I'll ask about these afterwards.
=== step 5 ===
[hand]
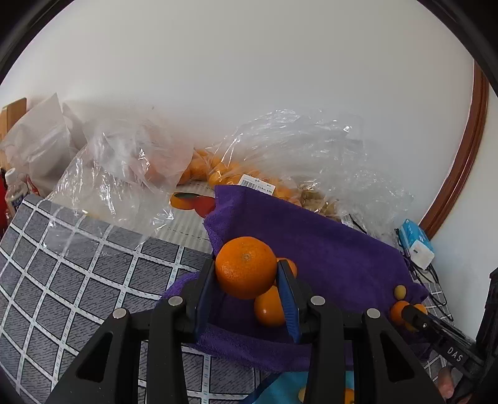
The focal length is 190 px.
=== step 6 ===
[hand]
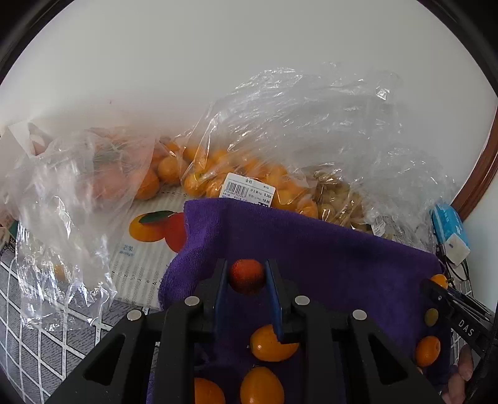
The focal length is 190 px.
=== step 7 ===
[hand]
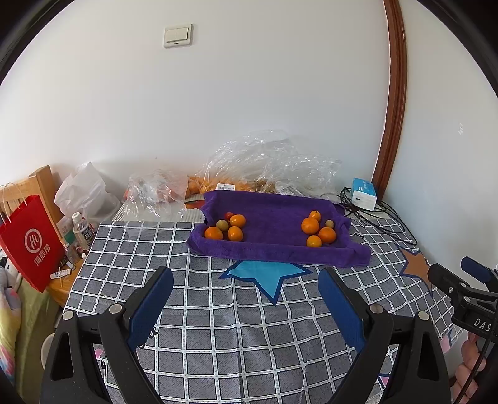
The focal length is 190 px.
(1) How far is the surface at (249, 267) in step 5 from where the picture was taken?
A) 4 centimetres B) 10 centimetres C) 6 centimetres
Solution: B
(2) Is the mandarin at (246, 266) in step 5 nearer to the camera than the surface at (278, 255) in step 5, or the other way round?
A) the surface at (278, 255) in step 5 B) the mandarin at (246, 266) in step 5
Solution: B
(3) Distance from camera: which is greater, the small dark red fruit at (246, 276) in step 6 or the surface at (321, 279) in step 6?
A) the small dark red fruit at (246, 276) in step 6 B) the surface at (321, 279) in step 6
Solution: B
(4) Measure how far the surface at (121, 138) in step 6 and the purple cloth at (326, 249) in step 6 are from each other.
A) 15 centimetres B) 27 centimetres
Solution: B
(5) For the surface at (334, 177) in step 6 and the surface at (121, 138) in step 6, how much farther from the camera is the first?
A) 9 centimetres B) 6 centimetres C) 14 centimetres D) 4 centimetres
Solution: D
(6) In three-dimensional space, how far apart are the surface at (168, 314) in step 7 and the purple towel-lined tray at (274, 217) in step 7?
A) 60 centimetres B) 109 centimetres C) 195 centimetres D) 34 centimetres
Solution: D
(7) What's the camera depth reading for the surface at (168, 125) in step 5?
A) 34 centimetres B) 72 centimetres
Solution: A
